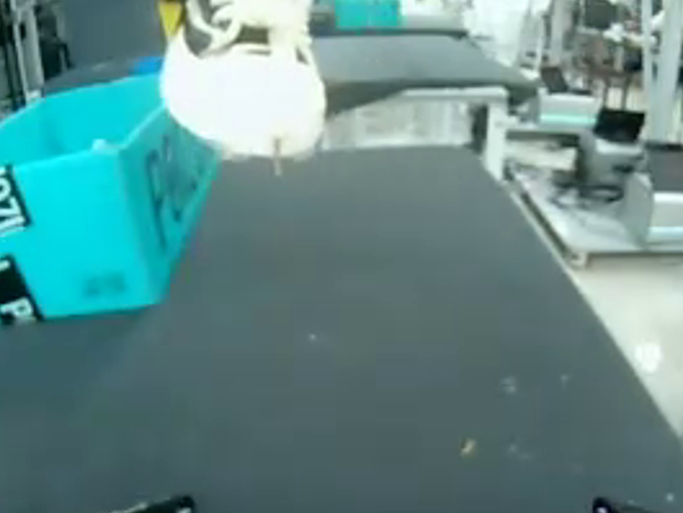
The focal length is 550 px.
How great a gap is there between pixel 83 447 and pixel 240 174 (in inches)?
20.26

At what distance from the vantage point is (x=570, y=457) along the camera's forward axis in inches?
12.29

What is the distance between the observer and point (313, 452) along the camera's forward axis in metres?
0.34

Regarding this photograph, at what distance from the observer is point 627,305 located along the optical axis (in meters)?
1.65

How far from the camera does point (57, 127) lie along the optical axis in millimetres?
772

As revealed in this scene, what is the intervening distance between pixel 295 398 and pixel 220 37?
0.821ft

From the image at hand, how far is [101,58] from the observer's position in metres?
1.59

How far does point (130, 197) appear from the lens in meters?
0.44

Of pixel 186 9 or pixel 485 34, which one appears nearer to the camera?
pixel 186 9

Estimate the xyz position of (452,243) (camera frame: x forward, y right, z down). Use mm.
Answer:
(570, 117, -14)

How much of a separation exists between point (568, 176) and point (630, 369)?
2.29 metres

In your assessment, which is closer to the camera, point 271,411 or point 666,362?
point 271,411

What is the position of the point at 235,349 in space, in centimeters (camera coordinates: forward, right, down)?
(43.5, -8.7, 7.4)

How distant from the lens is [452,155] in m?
0.83

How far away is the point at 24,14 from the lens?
287.2 centimetres

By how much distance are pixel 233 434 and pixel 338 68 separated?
1.44 meters

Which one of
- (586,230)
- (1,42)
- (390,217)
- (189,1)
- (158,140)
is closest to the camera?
(189,1)

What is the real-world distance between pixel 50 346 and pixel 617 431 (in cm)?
47.9

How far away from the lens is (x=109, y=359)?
0.43 metres

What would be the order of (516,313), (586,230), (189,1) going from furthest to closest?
1. (586,230)
2. (516,313)
3. (189,1)

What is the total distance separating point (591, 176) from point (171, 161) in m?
2.12

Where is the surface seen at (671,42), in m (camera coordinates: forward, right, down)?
(1.730, 1.249, -0.878)

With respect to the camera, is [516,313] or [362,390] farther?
[516,313]
